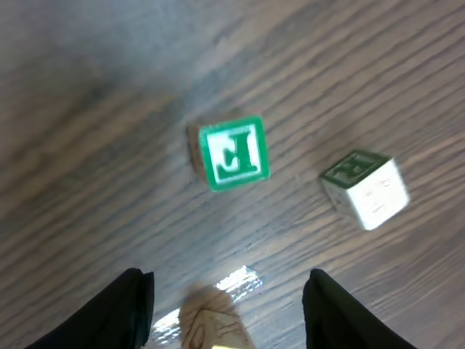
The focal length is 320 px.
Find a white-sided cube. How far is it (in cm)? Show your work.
Pixel: (364, 186)
Endpoints: (345, 156), (388, 218)
Apparent size = √((388 − 345)² + (218 − 156)²) = 75 px
True size ≈ 4.2 cm
Distance from the camera = focal length × true size / apparent size = 320 × 4.2 / 75 = 17.9 cm
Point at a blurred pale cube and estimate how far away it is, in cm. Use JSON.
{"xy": [212, 324], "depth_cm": 18.4}
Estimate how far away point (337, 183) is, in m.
0.174
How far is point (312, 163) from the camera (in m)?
0.188
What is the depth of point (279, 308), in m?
0.209
